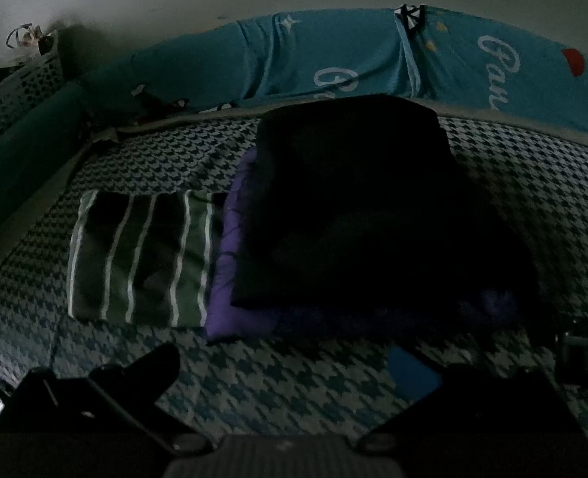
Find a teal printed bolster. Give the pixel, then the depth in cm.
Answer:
(363, 60), 47.2 cm

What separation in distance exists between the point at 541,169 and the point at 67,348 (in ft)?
2.08

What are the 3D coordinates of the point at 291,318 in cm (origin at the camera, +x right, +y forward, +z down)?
(-0.2, 21.2, 5.4)

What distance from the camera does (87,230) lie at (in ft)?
1.01

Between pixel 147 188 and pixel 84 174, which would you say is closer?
pixel 147 188

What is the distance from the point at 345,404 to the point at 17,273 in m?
0.48

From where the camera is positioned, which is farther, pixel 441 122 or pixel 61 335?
pixel 441 122

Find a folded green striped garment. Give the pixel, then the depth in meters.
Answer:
(138, 254), 0.308 meters

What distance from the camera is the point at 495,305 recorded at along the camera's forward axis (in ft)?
0.65

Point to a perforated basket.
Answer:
(4, 99)

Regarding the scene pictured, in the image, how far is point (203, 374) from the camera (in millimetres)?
236

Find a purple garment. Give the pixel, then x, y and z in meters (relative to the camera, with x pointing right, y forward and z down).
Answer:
[230,285], at (-0.048, 0.232, 0.034)

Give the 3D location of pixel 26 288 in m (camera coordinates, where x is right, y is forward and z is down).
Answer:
(-0.373, 0.321, 0.060)

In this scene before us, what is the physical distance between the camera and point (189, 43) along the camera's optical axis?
0.51 m

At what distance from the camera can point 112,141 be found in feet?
1.83

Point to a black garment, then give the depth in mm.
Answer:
(363, 206), 248 mm

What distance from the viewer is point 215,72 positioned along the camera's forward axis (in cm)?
53.7

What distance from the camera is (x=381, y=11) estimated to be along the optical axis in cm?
42.9

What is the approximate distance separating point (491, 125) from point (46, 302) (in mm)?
696

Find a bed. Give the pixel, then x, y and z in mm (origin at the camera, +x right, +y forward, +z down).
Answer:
(320, 388), at (20, 217, 111)

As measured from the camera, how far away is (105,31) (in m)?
0.56

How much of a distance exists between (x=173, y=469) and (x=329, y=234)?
0.21 meters

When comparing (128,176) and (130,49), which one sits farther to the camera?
(130,49)
